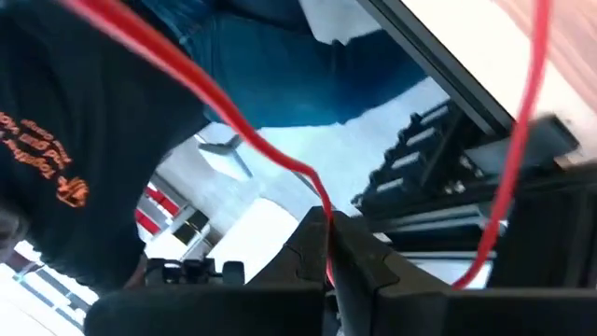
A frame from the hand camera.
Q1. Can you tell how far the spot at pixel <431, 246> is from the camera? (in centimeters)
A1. 39.0 centimeters.

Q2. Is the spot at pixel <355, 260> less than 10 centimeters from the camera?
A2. Yes.

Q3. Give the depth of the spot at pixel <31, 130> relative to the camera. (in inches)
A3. 14.6 inches.

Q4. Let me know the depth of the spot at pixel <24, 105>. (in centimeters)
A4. 36.6 centimeters.

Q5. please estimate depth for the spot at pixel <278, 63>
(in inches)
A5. 21.5 inches.

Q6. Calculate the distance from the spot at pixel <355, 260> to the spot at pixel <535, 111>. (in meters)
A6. 0.173 meters.

